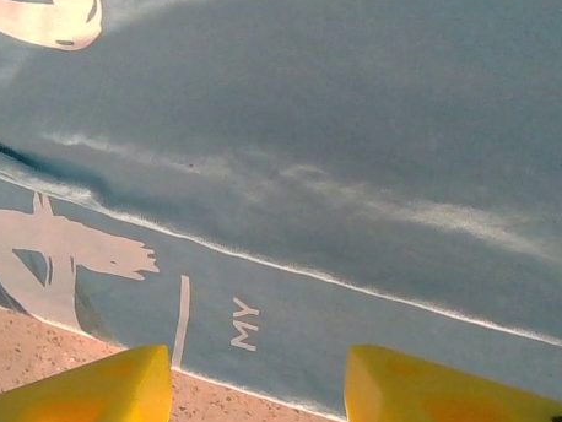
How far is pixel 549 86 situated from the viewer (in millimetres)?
149

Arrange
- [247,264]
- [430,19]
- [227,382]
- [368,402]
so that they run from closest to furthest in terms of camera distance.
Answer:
[368,402]
[430,19]
[247,264]
[227,382]

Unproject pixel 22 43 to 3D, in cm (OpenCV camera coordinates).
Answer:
(-11.8, -7.7, 20.8)

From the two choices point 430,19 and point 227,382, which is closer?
point 430,19

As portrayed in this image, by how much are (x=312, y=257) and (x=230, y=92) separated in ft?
0.240

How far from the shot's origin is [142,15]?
187 millimetres

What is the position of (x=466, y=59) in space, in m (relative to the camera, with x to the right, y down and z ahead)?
(0.059, -0.048, 0.154)

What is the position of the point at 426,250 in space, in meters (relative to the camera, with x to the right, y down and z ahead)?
(0.053, 0.014, 0.179)

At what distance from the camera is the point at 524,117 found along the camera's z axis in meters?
0.154

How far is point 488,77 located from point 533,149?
27 mm

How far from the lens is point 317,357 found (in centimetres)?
21.1

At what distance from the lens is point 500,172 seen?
16.2 cm

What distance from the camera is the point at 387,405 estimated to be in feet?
0.229

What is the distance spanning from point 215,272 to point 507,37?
0.473 ft

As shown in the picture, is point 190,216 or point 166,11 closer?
point 166,11

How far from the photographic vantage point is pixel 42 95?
0.217 metres

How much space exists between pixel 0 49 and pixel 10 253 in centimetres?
10.7

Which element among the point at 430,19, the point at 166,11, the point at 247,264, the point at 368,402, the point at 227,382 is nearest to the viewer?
the point at 368,402

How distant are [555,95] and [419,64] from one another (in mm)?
41

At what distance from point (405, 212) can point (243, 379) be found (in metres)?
0.113

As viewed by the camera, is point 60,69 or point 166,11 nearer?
point 166,11

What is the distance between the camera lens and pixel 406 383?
0.075 meters

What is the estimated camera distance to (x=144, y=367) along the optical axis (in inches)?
3.09
